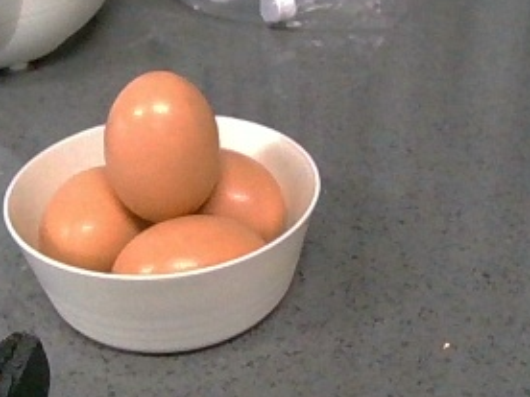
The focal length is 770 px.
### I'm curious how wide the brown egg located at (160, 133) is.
0.041 m.

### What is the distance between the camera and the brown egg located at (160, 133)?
0.268 m.

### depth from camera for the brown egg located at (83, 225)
0.284 m.

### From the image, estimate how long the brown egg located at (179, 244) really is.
0.048 m.

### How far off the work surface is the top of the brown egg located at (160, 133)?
0.084 m.

